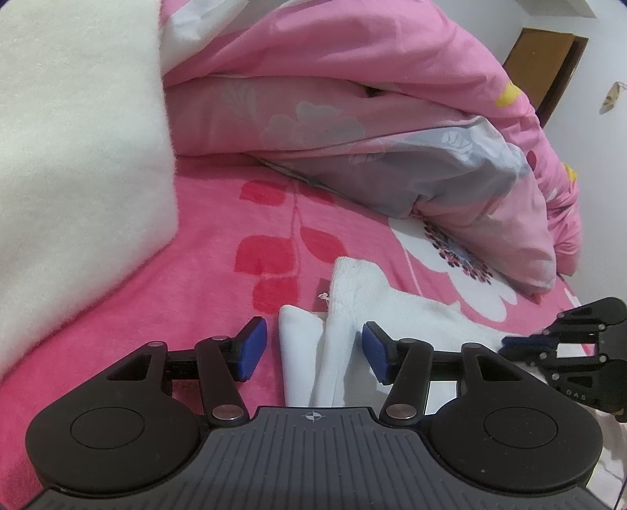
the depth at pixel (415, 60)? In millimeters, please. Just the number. 219
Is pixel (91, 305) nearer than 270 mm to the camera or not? Yes
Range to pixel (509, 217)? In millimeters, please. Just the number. 336
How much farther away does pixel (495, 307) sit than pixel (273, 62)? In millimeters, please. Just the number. 113
